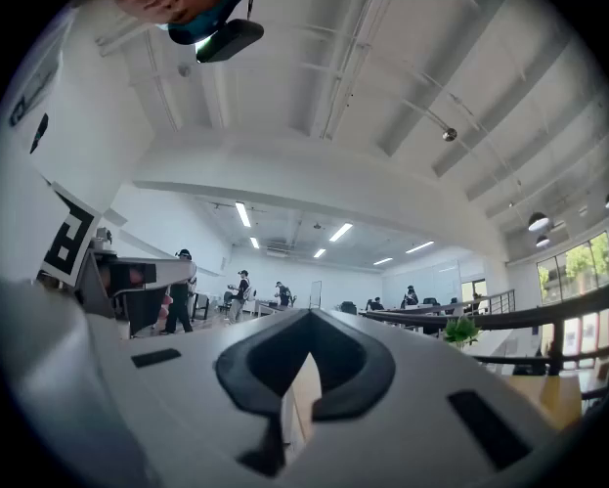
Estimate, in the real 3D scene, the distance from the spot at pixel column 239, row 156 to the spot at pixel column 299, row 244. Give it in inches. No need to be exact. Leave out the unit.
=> 176
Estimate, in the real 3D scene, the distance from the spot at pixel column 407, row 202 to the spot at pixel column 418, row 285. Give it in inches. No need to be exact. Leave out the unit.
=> 168
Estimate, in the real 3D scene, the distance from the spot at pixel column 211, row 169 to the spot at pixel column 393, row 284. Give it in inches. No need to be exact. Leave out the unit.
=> 265
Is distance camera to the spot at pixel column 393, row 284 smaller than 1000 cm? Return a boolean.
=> true
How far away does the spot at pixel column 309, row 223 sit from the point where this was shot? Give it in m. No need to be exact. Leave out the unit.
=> 4.60
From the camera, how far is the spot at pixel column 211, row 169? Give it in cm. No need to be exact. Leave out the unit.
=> 154
